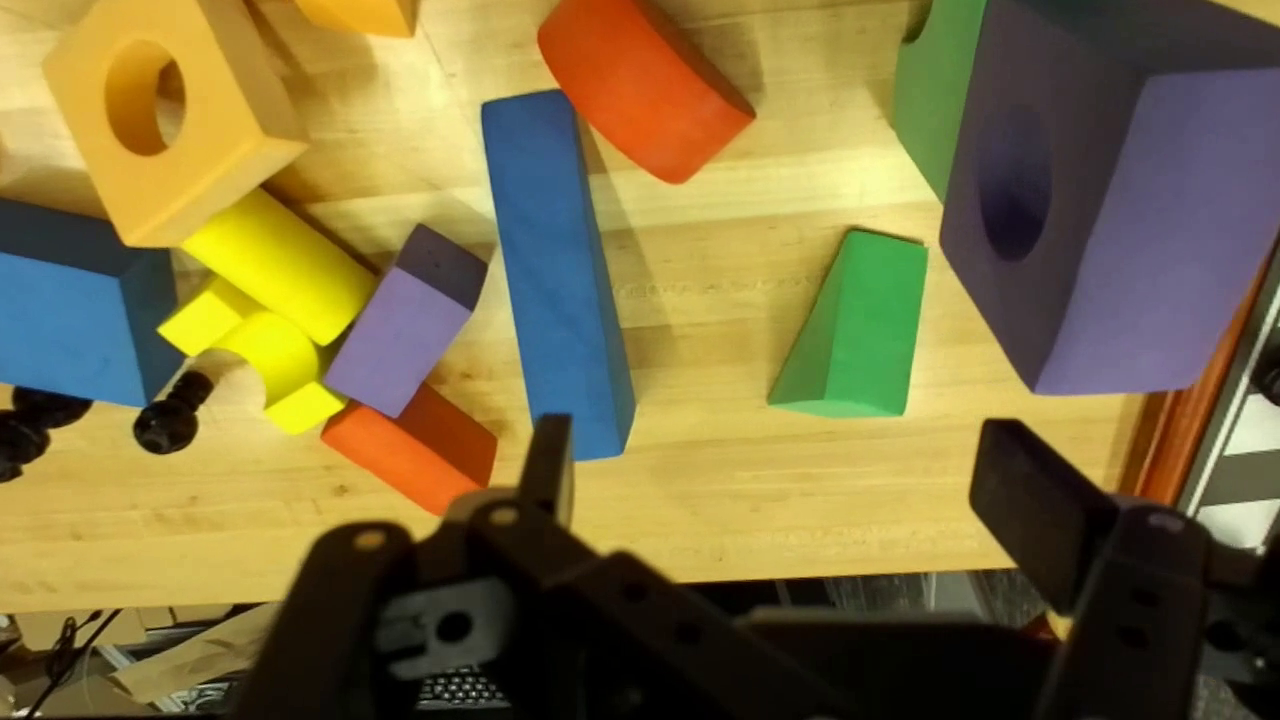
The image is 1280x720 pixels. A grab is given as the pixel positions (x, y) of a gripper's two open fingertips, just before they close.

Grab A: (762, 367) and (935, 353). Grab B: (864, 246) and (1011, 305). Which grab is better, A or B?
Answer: A

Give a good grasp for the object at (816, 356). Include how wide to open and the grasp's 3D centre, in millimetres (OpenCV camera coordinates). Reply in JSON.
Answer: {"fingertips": [[785, 318], [938, 350]], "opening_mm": 71, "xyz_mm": [96, -11, 318]}

